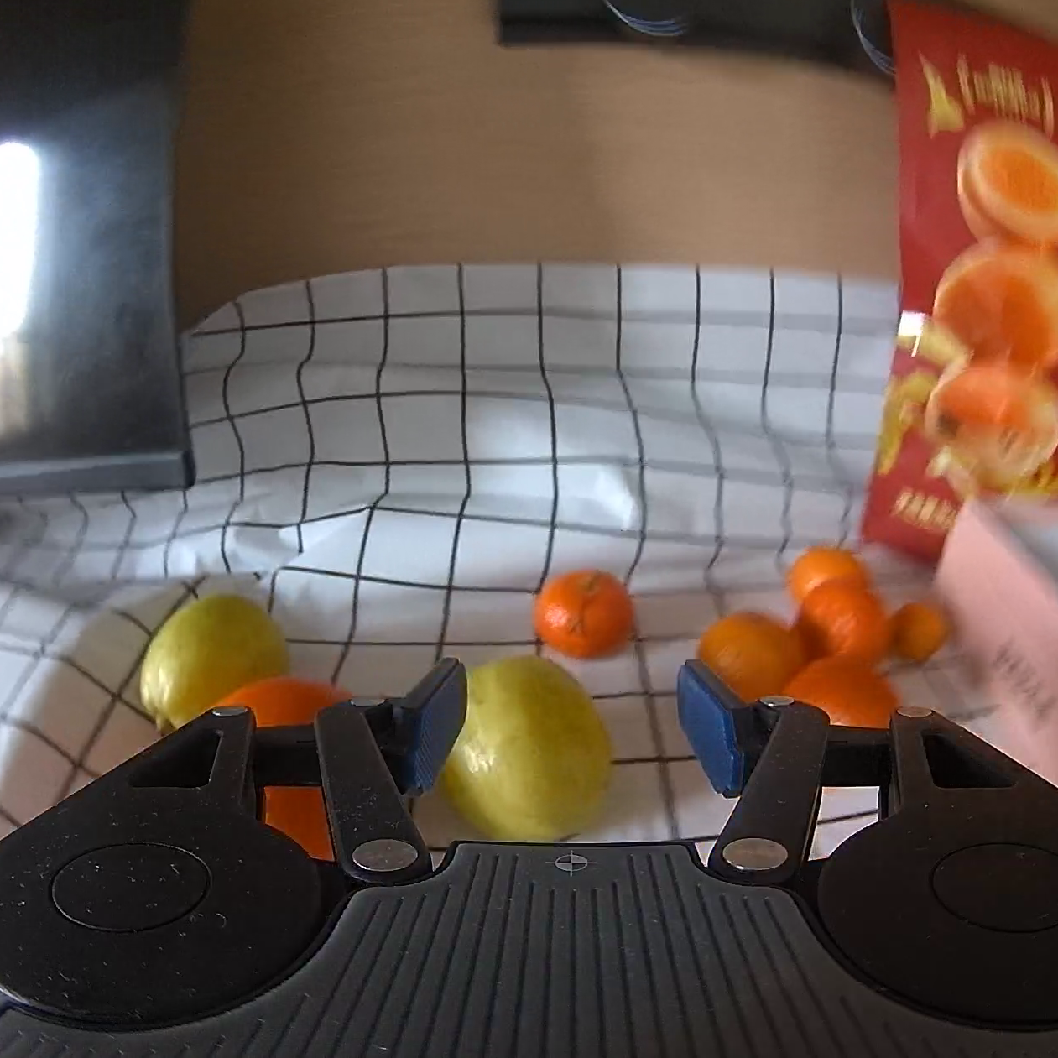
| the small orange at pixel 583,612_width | 1.7in. |
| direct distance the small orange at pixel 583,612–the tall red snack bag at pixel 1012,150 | 13.2in. |
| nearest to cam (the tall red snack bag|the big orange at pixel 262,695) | The big orange. |
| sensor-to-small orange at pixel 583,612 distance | 10.6in. |
